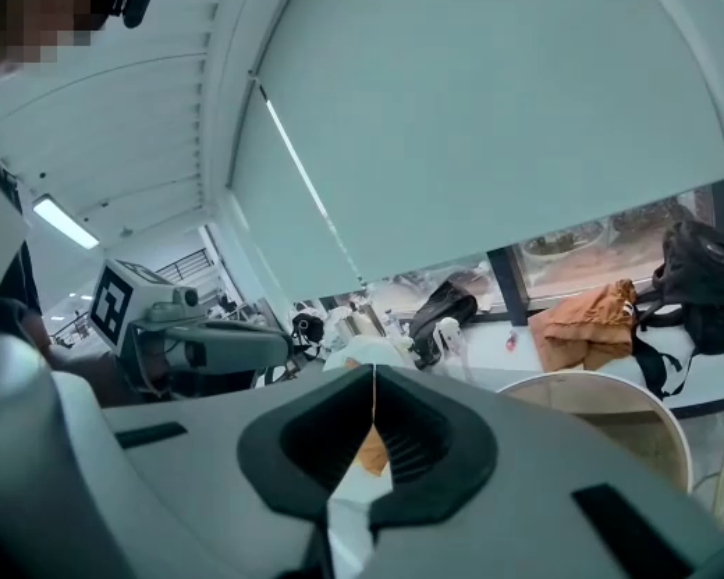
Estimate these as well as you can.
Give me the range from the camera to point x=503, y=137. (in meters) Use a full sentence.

From the viewpoint of this photo, point x=503, y=137 is 0.472 m away.

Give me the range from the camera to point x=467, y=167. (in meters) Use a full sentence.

From the viewpoint of this photo, point x=467, y=167 is 0.605 m away.

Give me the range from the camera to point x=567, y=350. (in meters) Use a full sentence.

From the viewpoint of this photo, point x=567, y=350 is 0.511 m away.

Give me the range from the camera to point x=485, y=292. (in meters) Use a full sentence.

From the viewpoint of this photo, point x=485, y=292 is 1.063 m away.

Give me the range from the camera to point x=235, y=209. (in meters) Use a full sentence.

From the viewpoint of this photo, point x=235, y=209 is 2.541 m away.

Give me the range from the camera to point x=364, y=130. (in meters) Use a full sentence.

From the viewpoint of this photo, point x=364, y=130 is 0.791 m away.

